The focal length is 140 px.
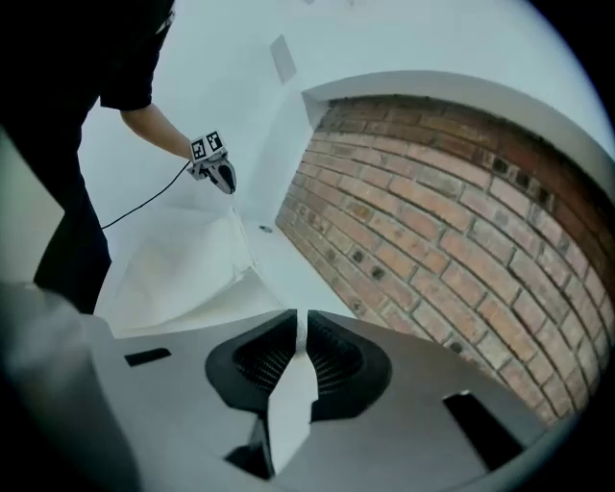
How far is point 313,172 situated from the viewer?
612 millimetres

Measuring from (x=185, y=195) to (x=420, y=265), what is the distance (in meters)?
0.974

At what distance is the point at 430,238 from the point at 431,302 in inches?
6.08

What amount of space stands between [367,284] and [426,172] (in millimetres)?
355

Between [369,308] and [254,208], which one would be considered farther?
[254,208]

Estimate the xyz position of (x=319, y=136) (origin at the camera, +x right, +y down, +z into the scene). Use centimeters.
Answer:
(5.9, -49.1, 60.5)

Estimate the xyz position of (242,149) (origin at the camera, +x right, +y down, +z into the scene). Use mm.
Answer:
(-286, -402, 552)

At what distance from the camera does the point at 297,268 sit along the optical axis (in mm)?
514

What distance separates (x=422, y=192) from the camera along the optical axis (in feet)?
1.016

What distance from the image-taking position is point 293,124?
581mm

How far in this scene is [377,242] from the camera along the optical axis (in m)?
0.393

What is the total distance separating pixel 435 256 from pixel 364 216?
0.227 m

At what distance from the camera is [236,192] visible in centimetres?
63.2

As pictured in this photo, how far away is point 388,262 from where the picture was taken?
1.189ft

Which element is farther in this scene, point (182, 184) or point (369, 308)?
point (182, 184)

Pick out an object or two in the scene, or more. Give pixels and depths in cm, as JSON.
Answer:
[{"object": "bag", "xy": [183, 274], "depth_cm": 26.4}]

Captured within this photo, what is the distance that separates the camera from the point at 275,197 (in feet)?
2.413

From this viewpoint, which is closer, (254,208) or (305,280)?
(305,280)
